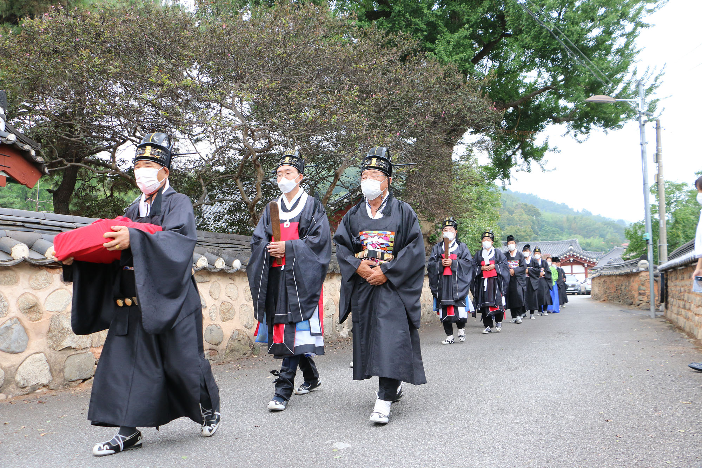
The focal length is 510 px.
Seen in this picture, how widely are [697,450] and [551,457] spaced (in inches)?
36.9

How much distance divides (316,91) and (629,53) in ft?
38.8

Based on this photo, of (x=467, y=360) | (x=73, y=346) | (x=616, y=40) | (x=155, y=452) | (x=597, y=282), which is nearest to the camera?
(x=155, y=452)

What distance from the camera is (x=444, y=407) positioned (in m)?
4.42

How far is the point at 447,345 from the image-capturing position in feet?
28.7

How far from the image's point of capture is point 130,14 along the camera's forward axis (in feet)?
29.7

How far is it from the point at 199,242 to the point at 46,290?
7.68ft

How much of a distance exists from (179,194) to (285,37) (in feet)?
22.5

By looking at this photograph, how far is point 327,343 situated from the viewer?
9055mm

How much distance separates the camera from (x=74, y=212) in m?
14.5

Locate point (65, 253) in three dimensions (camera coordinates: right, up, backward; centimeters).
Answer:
(-169, -11, -303)

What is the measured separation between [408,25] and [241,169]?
749 centimetres

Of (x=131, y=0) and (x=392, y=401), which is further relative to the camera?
(x=131, y=0)

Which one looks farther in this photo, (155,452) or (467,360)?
(467,360)

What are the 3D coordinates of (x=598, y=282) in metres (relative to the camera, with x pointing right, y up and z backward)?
(15.09, -2.97, -31.16)

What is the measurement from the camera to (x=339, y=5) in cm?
1508

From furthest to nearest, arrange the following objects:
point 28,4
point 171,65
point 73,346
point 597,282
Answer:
point 597,282
point 28,4
point 171,65
point 73,346

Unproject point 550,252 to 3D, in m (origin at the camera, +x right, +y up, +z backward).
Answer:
(22.56, -2.10, -57.72)

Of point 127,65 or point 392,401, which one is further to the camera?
point 127,65

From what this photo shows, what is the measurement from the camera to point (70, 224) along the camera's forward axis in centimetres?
564

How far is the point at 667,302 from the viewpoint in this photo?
1410 centimetres

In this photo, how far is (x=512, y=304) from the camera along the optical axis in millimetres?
13812

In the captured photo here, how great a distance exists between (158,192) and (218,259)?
135 inches
